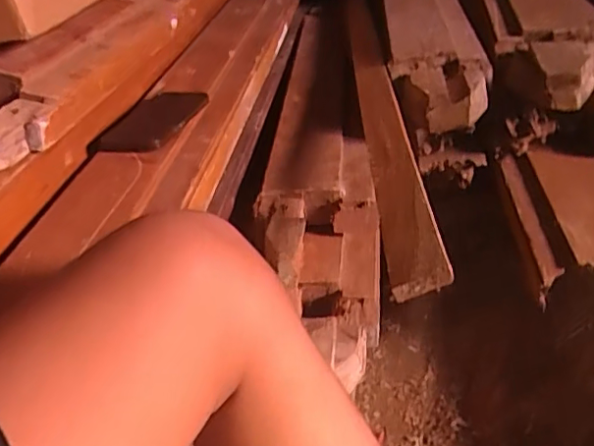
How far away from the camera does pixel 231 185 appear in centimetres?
70.1

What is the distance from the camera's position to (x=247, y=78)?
0.859 metres

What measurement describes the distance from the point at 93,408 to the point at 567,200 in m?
0.609

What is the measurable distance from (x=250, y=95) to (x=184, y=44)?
25.6cm

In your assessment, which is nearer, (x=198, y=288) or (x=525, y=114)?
(x=198, y=288)

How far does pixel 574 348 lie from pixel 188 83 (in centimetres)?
66.9

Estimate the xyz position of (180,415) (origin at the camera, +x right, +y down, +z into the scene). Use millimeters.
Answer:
(-64, 106, 320)

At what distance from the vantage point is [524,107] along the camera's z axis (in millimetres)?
784

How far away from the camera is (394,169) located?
0.520 metres

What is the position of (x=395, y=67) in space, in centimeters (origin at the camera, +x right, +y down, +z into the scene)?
(13.7, -21.7, 79.4)

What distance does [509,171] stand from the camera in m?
0.803

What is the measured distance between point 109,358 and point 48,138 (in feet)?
0.978

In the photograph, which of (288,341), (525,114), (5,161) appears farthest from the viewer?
(525,114)

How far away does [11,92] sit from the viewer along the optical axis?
0.557m

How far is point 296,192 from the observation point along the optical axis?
0.636 metres

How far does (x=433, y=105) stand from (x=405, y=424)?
386 mm

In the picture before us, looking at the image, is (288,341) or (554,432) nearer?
(288,341)

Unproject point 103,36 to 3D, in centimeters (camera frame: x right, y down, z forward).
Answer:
(-22.5, -21.7, 68.0)

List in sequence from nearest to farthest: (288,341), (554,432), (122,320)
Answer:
(122,320) → (288,341) → (554,432)

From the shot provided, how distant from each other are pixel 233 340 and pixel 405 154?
27.2cm

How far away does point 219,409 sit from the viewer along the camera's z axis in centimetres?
33.8

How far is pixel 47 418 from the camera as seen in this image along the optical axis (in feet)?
0.973

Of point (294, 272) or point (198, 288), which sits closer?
point (198, 288)
